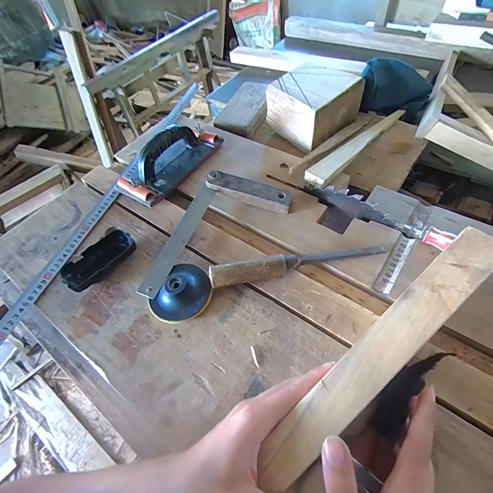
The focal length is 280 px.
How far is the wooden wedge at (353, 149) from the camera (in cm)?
55.6
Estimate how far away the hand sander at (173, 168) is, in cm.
54.8
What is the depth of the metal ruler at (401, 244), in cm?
42.0
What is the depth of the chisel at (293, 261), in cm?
39.8
